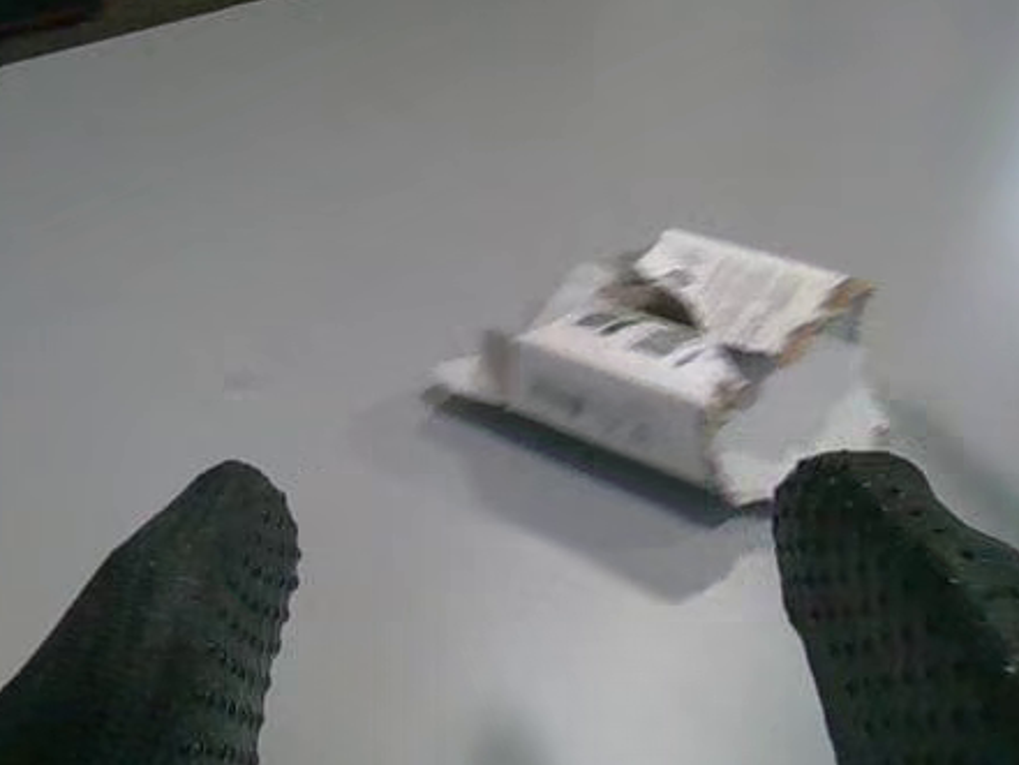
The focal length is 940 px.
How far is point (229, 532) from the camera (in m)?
0.085
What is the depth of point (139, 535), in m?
0.081
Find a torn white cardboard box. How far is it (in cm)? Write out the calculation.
Position in the image: (701, 357)
Endpoints: (550, 295), (884, 425)
Apparent size = √((884 - 550)² + (425 - 295)²) = 358 px
Real size ≈ 10.2 cm
Distance from the camera = focal length × real size / apparent size = 940 × 10.2 / 358 = 26.8 cm
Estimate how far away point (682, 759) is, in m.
0.186
